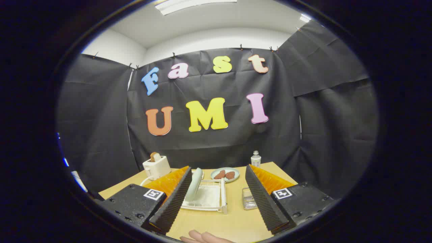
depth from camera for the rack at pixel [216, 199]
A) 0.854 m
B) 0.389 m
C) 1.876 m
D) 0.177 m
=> B
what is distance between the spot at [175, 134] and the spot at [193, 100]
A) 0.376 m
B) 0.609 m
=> A
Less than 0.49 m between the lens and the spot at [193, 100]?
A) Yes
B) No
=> B
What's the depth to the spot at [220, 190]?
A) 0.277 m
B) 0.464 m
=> B
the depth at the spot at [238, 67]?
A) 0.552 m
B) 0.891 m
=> B
